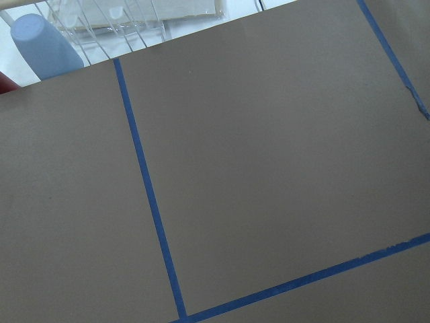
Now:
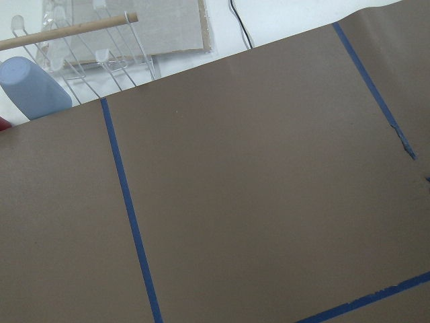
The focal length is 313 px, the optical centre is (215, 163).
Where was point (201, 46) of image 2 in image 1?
[213, 11]
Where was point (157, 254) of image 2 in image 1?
[170, 210]
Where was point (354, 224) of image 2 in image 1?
[367, 182]
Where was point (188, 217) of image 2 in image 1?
[201, 174]
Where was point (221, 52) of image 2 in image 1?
[233, 16]
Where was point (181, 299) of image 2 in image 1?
[193, 253]
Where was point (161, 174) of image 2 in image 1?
[174, 133]
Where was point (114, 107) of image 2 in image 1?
[127, 66]
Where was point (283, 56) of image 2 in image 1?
[297, 17]
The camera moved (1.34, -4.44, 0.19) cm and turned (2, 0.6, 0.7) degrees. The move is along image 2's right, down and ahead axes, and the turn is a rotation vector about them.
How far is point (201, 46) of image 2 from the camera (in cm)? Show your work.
Same point in image 1: (213, 11)
Lens distortion: small
With the camera's turn undone = (213, 11) rotated by (-2, -0.6, -0.7) degrees = (208, 24)
Shift in y = 24 - 46 = -22 px
Pixels from centre = 24 - 163 = -139 px
Depth = (focal length * move down - pixels from centre * move ahead) / shift = (313 * (-4.44) - (-139) * 0.19) / (-22) = (-1389.72 - (-26.41)) / (-22) = -1363.31 / (-22) = 62.0 cm
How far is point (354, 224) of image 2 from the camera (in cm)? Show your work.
Same point in image 1: (367, 182)
Lens distortion: small
With the camera's turn undone = (367, 182) rotated by (-2, -0.6, -0.7) degrees = (364, 191)
Shift in y = 191 - 224 = -33 px
Pixels from centre = 191 - 163 = 28 px
Depth = (focal length * move down - pixels from centre * move ahead) / shift = (313 * (-4.44) - 28 * 0.19) / (-33) = (-1389.72 - 5.32) / (-33) = -1395.04 / (-33) = 42.3 cm
